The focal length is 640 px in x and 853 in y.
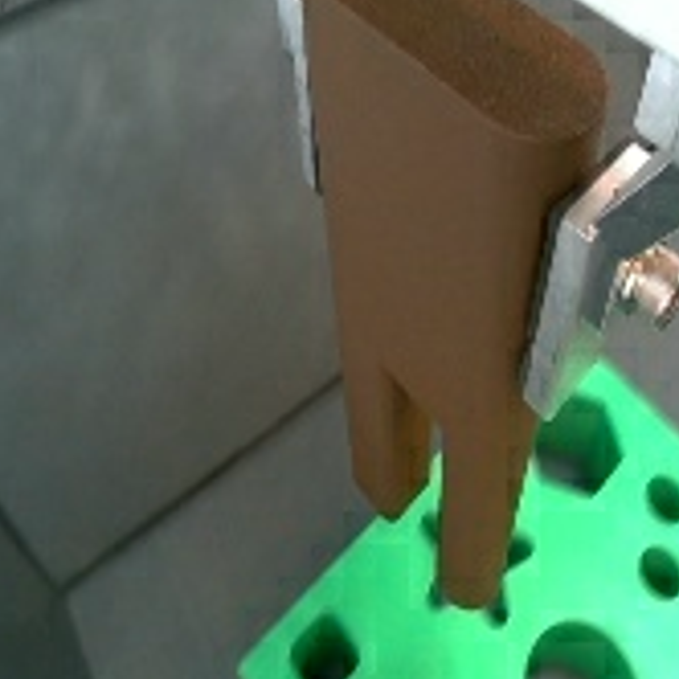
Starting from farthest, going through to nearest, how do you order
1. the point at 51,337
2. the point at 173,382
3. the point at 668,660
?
1. the point at 173,382
2. the point at 51,337
3. the point at 668,660

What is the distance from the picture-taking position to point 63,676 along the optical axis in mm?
325

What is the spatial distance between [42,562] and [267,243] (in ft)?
0.607

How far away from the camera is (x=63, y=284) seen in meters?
0.360

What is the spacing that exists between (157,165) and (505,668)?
0.894 feet

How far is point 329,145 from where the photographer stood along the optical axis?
0.493 ft

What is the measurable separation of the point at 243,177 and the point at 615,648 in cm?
28.0

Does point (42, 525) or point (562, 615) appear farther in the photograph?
point (42, 525)

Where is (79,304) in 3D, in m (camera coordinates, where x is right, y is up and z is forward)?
(-0.141, 0.014, 0.363)

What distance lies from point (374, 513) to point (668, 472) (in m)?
0.164

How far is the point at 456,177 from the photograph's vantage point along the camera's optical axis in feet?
0.389

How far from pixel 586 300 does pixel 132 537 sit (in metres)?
0.329

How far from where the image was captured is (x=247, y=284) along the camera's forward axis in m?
0.395

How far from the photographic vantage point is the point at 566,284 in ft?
0.365

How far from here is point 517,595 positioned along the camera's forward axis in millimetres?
295

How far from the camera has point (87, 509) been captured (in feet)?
1.212

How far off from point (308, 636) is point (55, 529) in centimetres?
15.7

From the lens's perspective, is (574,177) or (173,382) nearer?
(574,177)

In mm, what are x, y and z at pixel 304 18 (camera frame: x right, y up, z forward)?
(-7, 49, 135)

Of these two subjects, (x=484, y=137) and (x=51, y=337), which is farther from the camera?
(x=51, y=337)

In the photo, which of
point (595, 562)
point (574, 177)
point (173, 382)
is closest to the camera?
point (574, 177)

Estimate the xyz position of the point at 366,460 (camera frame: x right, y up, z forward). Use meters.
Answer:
(0.010, -0.031, 0.221)

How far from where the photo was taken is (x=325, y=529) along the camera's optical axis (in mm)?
374
